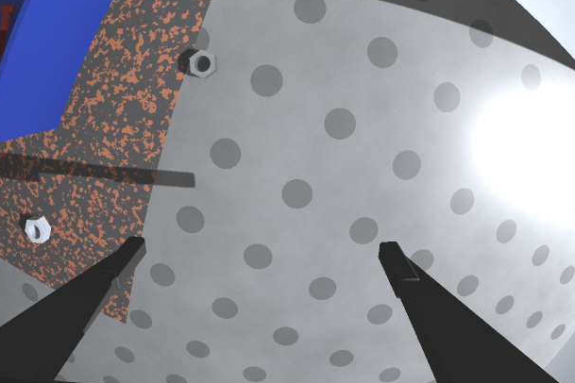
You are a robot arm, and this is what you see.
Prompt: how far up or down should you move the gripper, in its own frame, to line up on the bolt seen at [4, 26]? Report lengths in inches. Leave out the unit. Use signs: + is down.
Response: -4.1

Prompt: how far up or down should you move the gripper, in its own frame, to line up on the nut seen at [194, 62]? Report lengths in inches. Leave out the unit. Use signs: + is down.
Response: -2.7

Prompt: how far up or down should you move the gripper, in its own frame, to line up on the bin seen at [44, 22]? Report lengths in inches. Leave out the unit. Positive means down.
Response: -3.6

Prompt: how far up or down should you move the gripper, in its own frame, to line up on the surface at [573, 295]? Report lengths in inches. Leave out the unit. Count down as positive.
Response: 3.8

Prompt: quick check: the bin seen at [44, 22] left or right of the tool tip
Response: left

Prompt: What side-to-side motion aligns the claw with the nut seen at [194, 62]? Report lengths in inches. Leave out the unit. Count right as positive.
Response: -1.4

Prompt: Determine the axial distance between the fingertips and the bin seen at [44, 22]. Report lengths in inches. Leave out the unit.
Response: 0.8

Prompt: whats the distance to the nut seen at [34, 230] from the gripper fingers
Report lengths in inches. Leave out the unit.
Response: 6.8

